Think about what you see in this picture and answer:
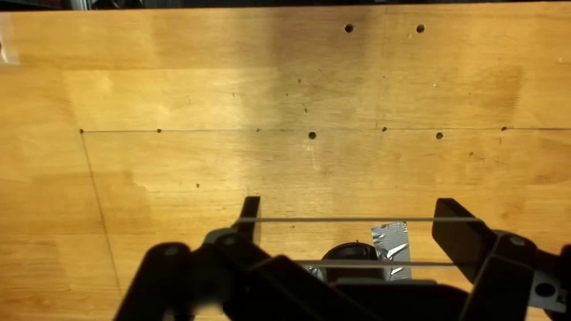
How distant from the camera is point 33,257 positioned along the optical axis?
49.8cm

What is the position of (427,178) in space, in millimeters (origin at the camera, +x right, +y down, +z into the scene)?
(183, 22, 429)

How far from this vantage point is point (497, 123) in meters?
0.399

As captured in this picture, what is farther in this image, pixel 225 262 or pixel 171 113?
pixel 171 113

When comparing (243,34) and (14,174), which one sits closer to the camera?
(243,34)

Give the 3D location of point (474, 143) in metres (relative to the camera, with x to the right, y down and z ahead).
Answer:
(0.235, -0.023, 0.410)

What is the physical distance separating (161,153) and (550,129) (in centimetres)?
48.7

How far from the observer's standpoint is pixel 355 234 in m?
0.460

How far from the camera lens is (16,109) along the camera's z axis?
16.46 inches

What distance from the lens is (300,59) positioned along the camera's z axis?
0.382 metres

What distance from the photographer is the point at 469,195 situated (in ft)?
1.425

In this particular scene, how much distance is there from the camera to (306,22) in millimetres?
368

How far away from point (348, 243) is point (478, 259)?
34.6cm

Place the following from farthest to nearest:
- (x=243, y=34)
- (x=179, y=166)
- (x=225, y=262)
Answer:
(x=179, y=166), (x=243, y=34), (x=225, y=262)

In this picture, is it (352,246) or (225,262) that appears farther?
(352,246)

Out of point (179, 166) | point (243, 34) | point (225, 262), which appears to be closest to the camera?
point (225, 262)

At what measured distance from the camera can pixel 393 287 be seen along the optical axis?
93 mm

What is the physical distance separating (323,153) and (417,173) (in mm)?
126

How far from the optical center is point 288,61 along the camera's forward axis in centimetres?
38.3

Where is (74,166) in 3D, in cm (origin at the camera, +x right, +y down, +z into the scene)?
(-28.6, 0.7, 44.2)

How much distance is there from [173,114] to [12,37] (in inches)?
8.04

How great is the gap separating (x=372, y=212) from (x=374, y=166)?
0.067 m

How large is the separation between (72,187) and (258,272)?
1.521 feet
